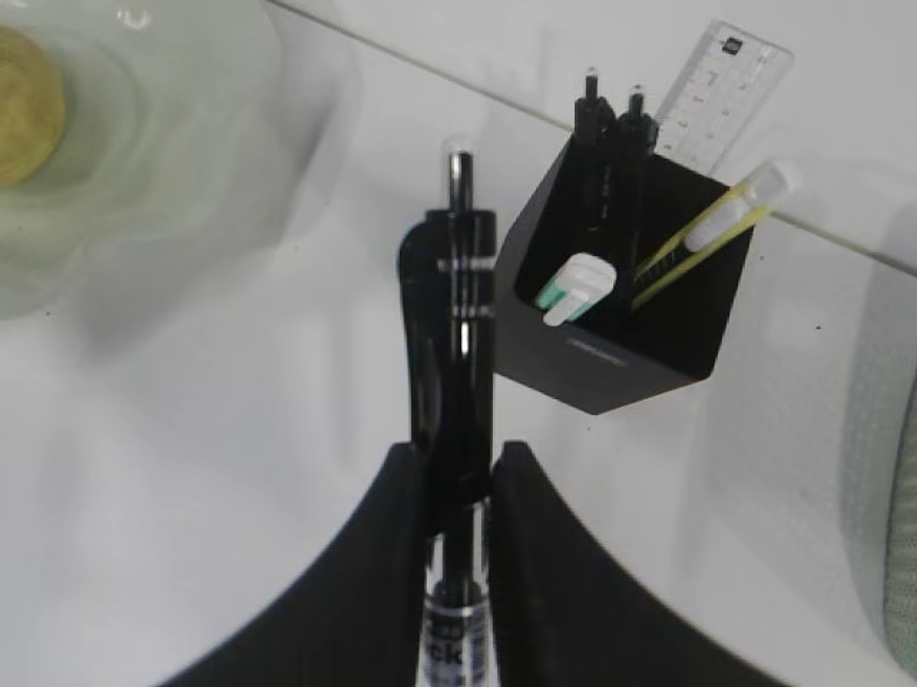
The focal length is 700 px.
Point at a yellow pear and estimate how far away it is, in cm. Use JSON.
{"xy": [26, 128], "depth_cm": 28.6}
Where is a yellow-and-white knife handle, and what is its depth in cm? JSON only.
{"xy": [712, 228], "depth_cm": 25.6}
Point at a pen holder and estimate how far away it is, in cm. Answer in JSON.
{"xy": [616, 307], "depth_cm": 24.3}
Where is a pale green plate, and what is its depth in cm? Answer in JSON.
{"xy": [174, 129], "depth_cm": 33.2}
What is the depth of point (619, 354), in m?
0.243
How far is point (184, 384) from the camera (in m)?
0.310
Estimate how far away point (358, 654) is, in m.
0.063
